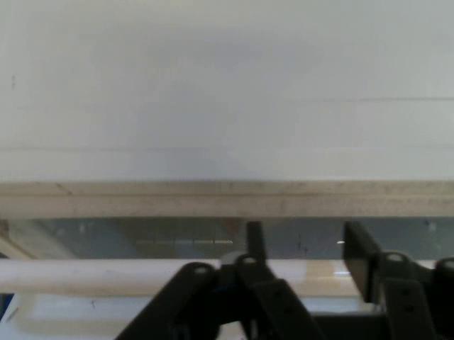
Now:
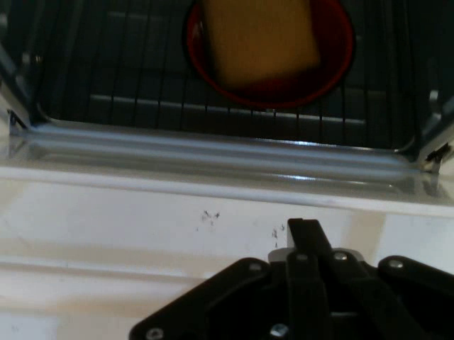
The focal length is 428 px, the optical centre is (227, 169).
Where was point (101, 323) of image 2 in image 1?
out of view
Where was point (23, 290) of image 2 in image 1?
out of view
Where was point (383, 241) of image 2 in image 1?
out of view
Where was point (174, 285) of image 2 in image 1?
out of view
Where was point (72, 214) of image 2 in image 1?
out of view
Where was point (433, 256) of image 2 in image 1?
out of view
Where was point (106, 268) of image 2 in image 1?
out of view
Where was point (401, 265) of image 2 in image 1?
on the gripper
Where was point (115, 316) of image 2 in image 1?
out of view
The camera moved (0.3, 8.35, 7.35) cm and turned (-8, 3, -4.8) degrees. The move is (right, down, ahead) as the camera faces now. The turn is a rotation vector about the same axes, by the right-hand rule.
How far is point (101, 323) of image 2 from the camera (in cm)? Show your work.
In image 1: out of view, so can't triangulate
Depth by eye: about 39.9 cm
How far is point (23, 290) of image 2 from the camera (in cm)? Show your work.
In image 1: out of view, so can't triangulate
Depth by eye: about 40.6 cm
